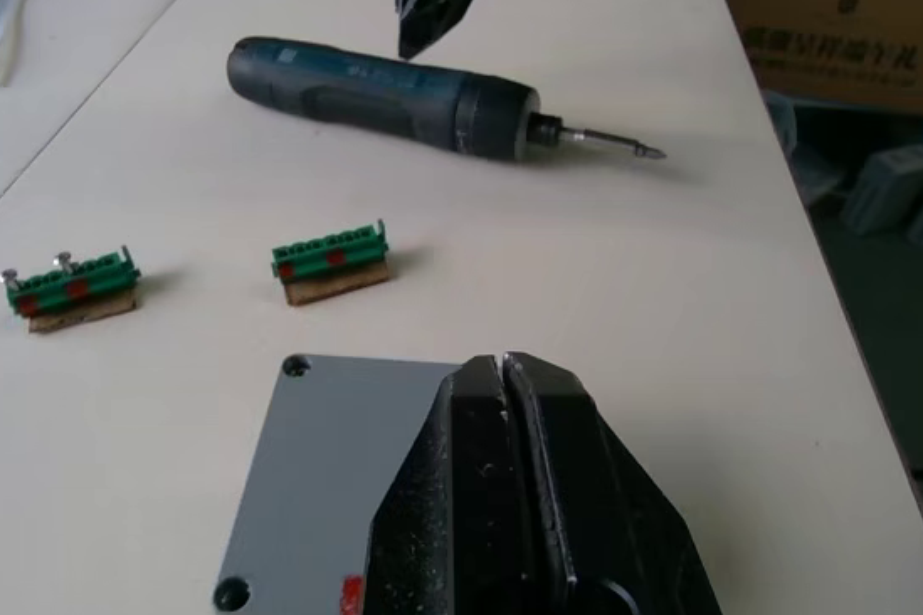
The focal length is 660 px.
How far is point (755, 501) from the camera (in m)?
0.221
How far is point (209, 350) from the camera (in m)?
0.263
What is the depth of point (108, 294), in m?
0.278
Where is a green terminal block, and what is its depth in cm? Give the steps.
Position in the image: (360, 246)
Edges: (272, 269), (386, 239)
Apparent span = sqrt((386 - 272)**2 + (269 - 239)**2) = 118 px
Real span ~ 4.9 cm
Distance = focal length * real span / apparent span = 660 * 4.9 / 118 = 27.4 cm
